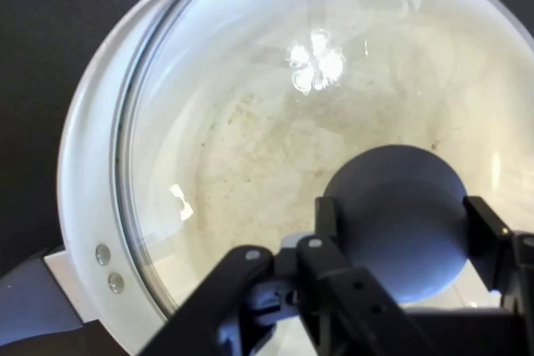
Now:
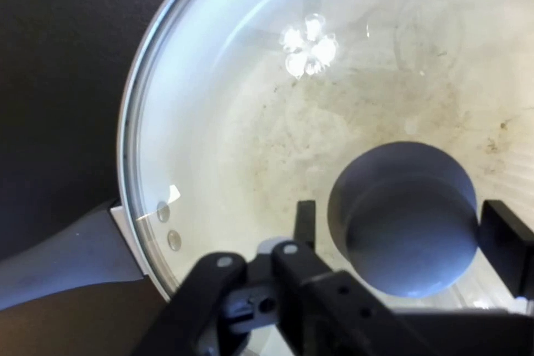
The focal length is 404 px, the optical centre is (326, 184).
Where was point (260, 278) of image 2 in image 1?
on the gripper
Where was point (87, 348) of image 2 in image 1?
out of view
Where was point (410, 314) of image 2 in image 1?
on the gripper
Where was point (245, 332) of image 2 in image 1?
on the gripper
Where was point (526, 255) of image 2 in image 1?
on the gripper
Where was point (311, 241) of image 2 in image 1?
on the gripper
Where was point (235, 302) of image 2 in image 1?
on the gripper
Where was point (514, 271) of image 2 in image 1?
on the gripper
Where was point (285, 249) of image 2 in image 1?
on the gripper
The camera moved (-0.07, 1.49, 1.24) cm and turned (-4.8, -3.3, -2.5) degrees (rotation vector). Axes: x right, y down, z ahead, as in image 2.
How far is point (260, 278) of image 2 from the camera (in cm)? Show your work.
In image 1: it moves with the camera, so can't triangulate
Estimated depth ≈ 11.5 cm
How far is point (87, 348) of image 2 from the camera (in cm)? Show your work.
In image 1: out of view, so can't triangulate
Estimated depth ≈ 32.6 cm
